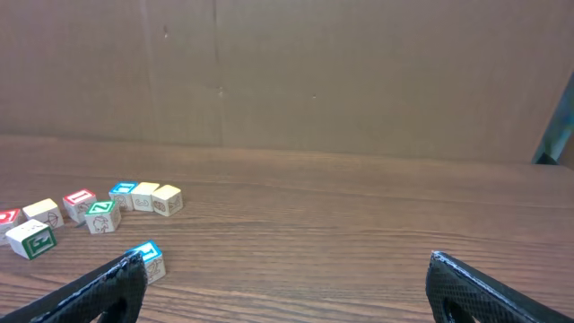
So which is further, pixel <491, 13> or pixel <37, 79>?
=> Pixel <37, 79>
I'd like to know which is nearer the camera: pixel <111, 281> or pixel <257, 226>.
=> Pixel <111, 281>
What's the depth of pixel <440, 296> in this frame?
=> 8.6 centimeters
